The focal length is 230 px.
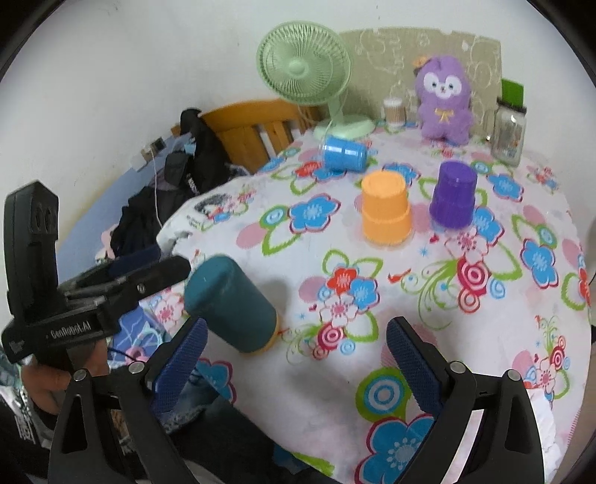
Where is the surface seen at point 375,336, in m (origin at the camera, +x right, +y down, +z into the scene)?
(0.081, 0.083, 0.216)

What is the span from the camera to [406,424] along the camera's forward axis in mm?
148

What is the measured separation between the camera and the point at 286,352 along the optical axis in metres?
0.234

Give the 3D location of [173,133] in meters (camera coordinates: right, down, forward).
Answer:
(-0.757, -0.751, 1.121)

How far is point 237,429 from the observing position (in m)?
0.321

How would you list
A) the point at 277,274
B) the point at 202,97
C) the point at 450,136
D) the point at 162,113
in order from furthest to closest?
the point at 162,113 → the point at 202,97 → the point at 450,136 → the point at 277,274

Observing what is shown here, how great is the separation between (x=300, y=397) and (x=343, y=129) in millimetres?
577

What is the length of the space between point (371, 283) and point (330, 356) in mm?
96

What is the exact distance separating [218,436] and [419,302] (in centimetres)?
40.8

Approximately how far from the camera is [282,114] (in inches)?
26.88

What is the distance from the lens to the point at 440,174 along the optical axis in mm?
236

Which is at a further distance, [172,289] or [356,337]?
[172,289]

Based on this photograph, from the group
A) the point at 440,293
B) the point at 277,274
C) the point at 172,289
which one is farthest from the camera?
the point at 172,289

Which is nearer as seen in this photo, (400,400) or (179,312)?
(400,400)

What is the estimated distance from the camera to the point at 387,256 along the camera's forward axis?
0.272 metres

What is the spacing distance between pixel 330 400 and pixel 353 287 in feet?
0.426

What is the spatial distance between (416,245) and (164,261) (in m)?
0.276

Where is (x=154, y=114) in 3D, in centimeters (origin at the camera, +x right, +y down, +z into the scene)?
(-86.0, -84.9, 99.0)

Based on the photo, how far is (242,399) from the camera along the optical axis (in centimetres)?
20.8

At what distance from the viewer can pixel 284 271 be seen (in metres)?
0.309

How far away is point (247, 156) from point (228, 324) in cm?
95.5

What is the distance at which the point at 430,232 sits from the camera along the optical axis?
0.271 metres

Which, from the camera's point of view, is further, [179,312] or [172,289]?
[172,289]
